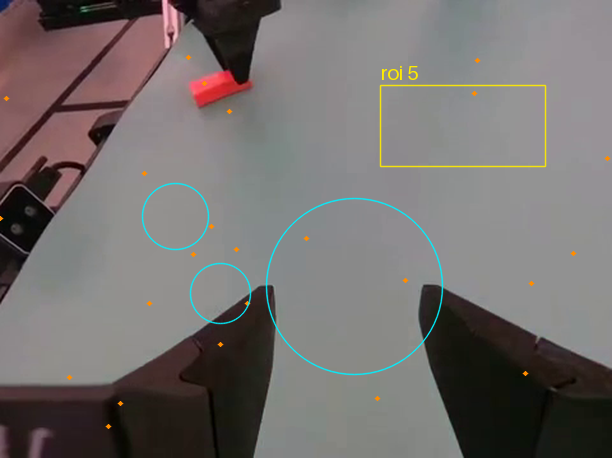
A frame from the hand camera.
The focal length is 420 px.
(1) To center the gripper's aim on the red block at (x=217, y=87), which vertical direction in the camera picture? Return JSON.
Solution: {"estimate": "up"}
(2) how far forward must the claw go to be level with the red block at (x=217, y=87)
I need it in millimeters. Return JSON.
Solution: {"estimate_mm": 327}
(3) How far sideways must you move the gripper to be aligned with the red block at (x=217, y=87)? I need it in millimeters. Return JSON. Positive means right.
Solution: {"right_mm": -99}
